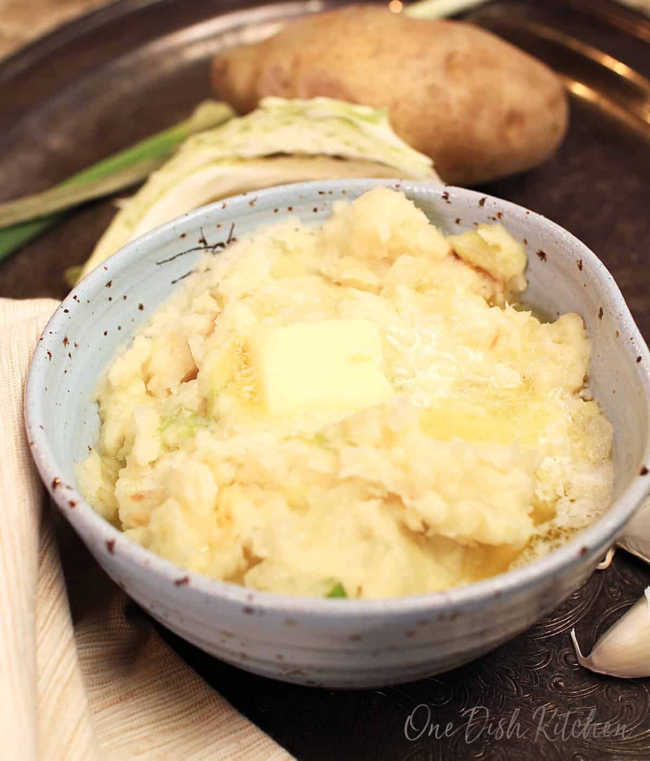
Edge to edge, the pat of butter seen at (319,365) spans 2.8 centimetres.
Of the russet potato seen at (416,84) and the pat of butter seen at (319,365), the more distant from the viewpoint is the russet potato.
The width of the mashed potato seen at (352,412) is 11.2 centimetres.
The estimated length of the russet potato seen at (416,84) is 11.9 centimetres.
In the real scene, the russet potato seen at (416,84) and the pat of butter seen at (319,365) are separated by 16.6 centimetres, point to point.
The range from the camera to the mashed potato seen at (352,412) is 27.4 centimetres.
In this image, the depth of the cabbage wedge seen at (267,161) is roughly 40.3 centimetres.
